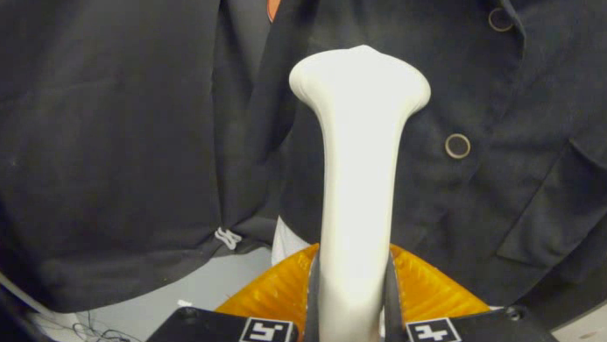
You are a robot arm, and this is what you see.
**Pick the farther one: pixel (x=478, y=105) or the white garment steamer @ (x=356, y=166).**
Pixel (x=478, y=105) is the farther one.

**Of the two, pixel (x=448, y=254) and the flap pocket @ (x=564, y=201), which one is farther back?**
That would be pixel (x=448, y=254).

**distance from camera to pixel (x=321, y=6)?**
Its depth is about 9.3 in.

